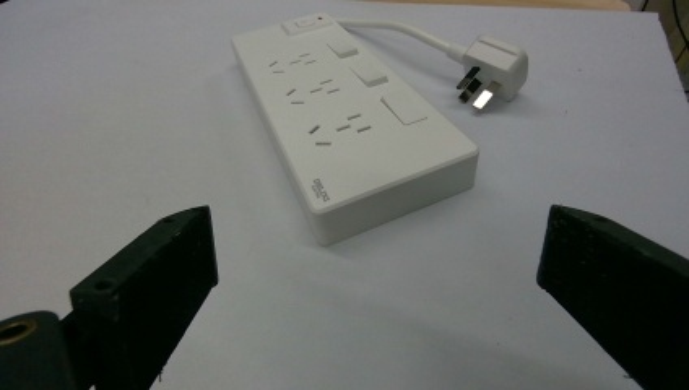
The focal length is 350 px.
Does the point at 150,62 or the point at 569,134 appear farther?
the point at 150,62

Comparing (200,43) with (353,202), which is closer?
(353,202)

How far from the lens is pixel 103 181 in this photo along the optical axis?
21.6 cm

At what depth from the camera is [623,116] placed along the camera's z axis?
0.21 m

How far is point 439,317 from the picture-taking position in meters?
0.14

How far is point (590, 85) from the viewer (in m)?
0.23

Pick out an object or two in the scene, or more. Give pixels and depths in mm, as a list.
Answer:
- white power strip (351, 121): 191 mm

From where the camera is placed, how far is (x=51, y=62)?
1.155ft

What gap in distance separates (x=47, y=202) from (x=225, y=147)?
0.11 metres

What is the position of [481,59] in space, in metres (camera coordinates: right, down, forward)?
(0.083, -0.082, 0.212)

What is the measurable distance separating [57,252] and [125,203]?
3.9cm

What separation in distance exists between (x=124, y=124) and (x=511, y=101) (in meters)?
0.27

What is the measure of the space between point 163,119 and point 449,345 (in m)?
0.24

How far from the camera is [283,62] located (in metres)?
0.25

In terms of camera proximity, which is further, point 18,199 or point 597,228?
point 18,199

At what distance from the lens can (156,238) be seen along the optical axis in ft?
0.25

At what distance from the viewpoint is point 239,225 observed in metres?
0.18

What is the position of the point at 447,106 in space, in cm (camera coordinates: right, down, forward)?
(6.9, -5.9, 23.4)
